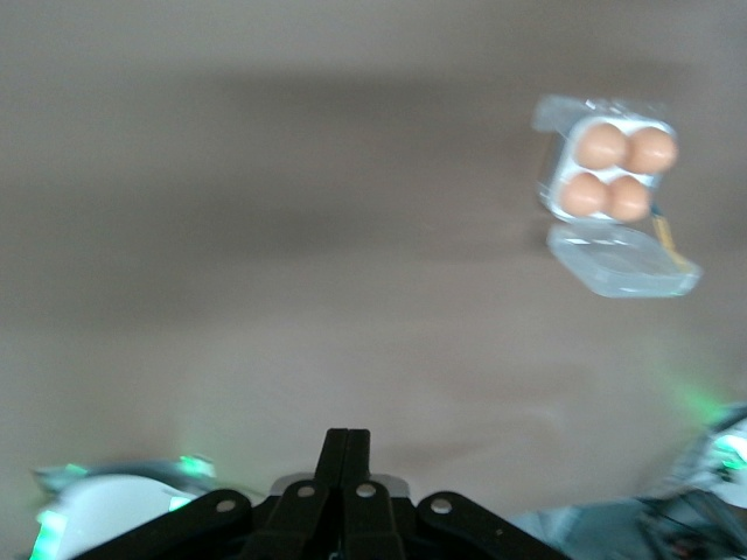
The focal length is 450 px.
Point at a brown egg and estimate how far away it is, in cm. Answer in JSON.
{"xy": [651, 152], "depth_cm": 39.7}
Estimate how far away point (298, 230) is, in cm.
43.7
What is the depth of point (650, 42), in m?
0.392
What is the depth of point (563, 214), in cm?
46.3
